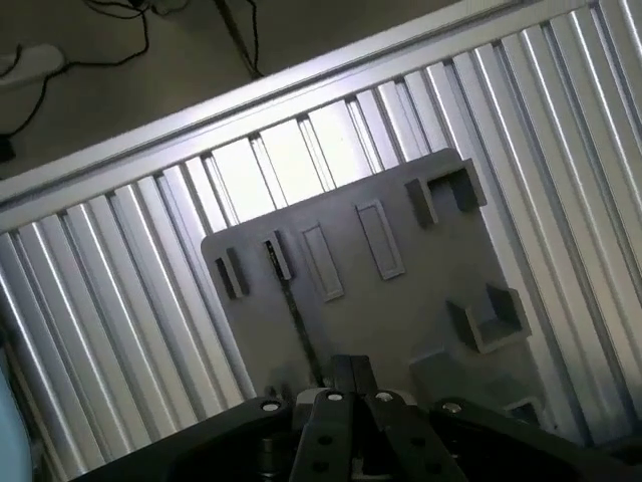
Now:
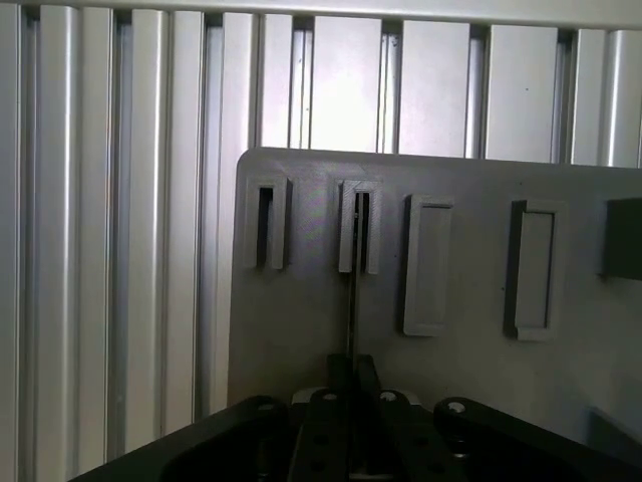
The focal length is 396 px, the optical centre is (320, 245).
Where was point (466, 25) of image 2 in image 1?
[294, 120]
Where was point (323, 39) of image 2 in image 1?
[220, 159]
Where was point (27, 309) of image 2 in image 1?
[126, 370]
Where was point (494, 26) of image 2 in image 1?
[310, 113]
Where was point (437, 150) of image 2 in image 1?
[306, 194]
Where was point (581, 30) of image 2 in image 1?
[357, 95]
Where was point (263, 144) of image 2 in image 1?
[213, 231]
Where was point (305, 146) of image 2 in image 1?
[235, 222]
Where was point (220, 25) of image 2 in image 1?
[163, 177]
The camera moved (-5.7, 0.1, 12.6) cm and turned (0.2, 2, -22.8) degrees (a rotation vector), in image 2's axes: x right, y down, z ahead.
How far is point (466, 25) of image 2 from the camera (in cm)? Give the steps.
In image 1: (294, 120)
Lens distortion: small
Corrected for the turn = (294, 120) rotated by (-0.2, -2, 22.8) degrees = (331, 118)
Disparity in x = 331 - 466 = -135 px
Pixels from centre = 331 - 320 = 11 px
Depth = (focal length * move right - pixels from centre * move ahead) / disparity = (396 * (-5.7) - 11 * 12.6) / (-135) = (-2257.2 - 138.6) / (-135) = -2395.8 / (-135) = 17.7 cm
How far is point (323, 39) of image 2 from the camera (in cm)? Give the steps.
In image 1: (220, 159)
Lens distortion: small
Corrected for the turn = (220, 159) rotated by (-0.2, -2, 22.8) degrees = (247, 125)
Disparity in y = 125 - 39 = 86 px
Pixels from centre = 125 - 245 = -120 px
Depth = (focal length * move down - pixels from centre * move ahead) / disparity = (396 * 0.1 - (-120) * 12.6) / 86 = (39.6 - (-1512)) / 86 = 1551.6 / 86 = 18.0 cm
